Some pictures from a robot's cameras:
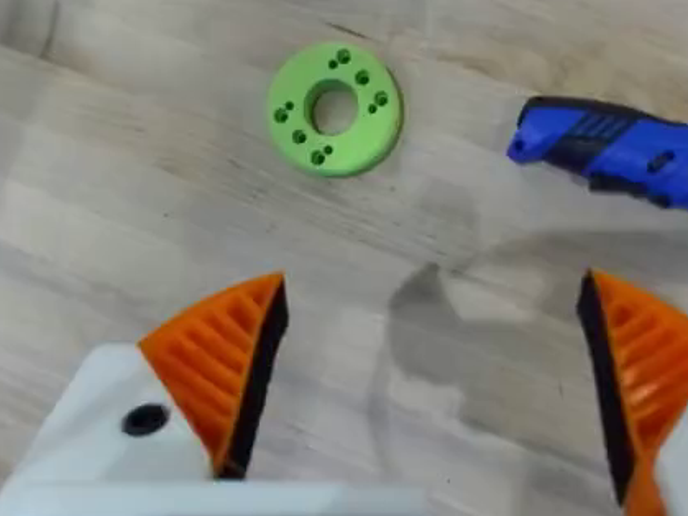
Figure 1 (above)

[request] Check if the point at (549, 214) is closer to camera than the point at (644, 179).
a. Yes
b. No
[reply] b.
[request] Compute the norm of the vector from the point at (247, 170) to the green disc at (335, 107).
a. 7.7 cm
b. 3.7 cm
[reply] a.
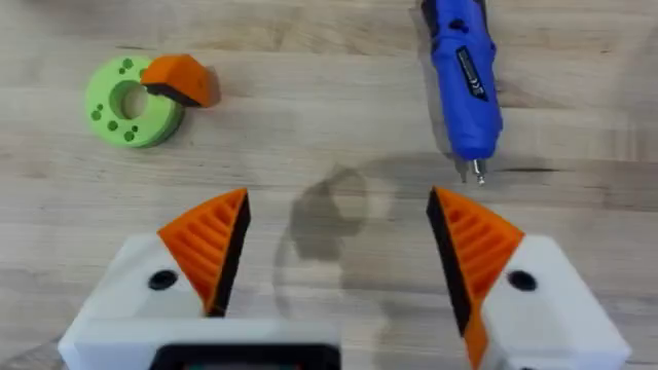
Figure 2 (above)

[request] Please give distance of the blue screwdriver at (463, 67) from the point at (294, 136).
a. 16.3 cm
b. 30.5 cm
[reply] a.
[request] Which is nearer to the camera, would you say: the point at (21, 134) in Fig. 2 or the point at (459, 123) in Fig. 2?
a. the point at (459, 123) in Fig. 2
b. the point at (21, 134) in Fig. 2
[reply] a.
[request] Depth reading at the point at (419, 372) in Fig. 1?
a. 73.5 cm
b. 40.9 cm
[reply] b.
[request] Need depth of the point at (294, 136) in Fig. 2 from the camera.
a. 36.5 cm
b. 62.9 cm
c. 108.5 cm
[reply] a.
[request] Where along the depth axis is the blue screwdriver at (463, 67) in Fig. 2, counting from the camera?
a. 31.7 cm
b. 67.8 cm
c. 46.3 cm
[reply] a.
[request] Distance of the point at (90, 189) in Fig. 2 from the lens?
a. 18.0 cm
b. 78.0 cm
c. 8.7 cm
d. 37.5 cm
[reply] d.
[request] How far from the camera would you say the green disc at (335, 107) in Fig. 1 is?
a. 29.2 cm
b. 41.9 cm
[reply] b.
